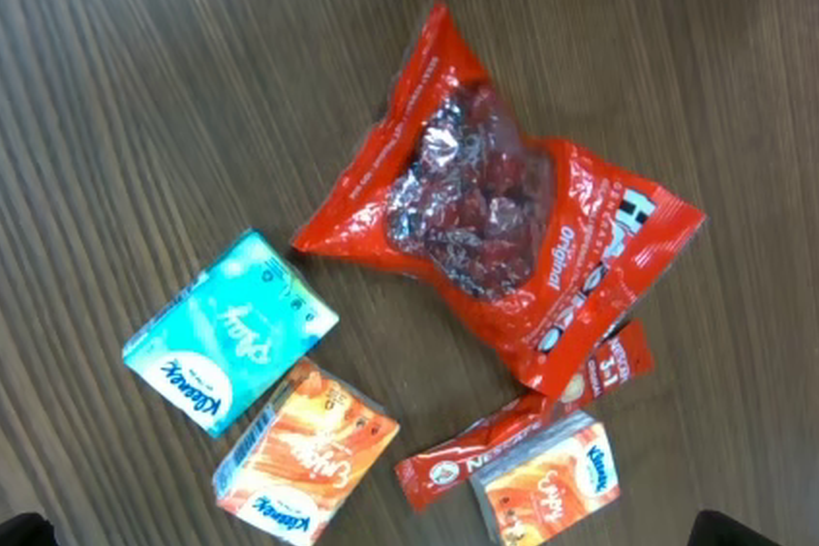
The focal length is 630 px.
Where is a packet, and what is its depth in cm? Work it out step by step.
Pixel: (308, 448)
Edge pixels: (252, 523), (352, 390)
Span in the image = √((352 − 252)² + (523 − 390)²) = 166 px
True span ≈ 7.4 cm
Depth = focal length × true span / span in the image = 630 × 7.4 / 166 = 28.1 cm
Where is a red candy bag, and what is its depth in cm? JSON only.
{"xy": [473, 208], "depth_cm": 26.3}
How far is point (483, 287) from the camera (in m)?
0.27
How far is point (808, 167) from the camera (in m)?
0.36
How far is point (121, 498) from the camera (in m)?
0.28
